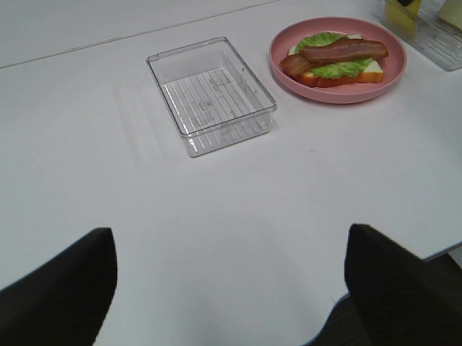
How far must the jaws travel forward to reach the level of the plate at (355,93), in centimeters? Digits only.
39.6
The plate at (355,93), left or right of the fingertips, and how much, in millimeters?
182 to the right
